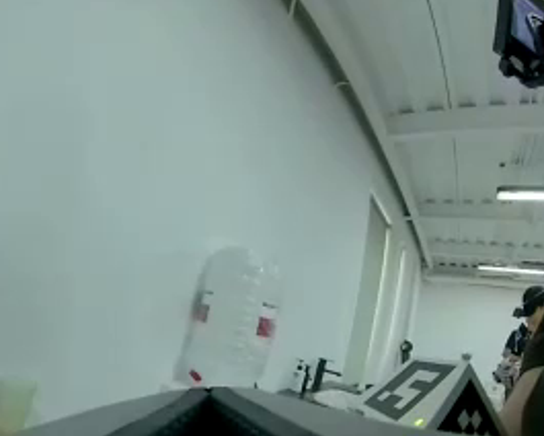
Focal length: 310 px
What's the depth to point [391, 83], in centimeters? 222.0 cm.
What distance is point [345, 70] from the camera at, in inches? 77.1 in.
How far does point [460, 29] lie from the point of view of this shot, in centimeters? 166.1 cm.
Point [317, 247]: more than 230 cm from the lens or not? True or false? False.
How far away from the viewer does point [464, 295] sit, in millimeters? 4133 mm.
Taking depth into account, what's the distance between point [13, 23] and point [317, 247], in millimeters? 1650 mm.
